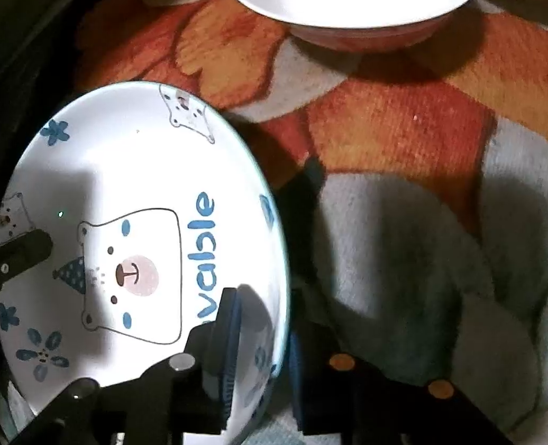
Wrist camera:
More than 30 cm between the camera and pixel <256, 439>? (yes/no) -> no
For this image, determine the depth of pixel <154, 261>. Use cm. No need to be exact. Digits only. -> 14
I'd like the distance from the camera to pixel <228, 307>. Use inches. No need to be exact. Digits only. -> 4
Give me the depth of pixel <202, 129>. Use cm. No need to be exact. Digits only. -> 12
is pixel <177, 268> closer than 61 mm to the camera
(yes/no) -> no
